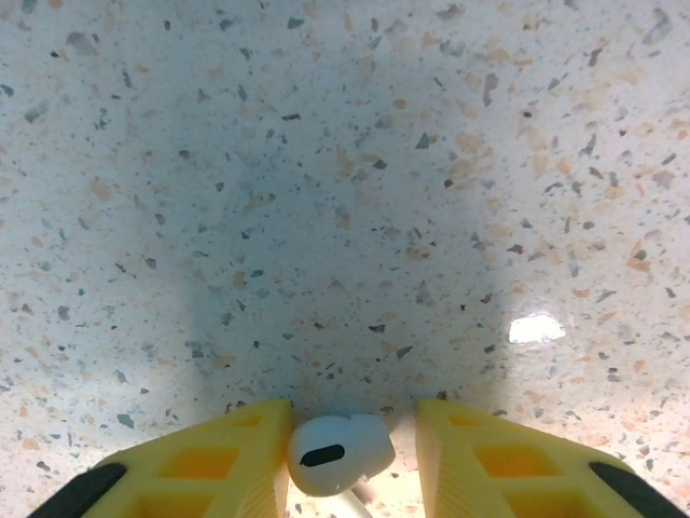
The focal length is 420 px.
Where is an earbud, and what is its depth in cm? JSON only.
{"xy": [334, 450], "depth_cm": 7.6}
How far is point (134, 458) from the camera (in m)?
0.065
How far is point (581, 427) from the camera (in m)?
0.090
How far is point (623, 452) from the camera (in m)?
0.091
